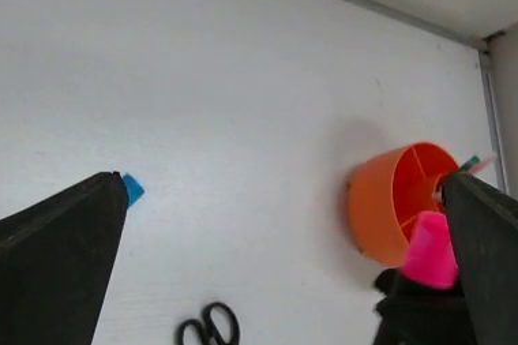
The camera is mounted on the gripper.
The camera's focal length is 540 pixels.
Would the marker at [430, 270] be to the right of the fingers in this picture? Yes
Does forward motion of 13 mm put the gripper's fingertips on the far side of the point level with the marker at [430, 270]? No
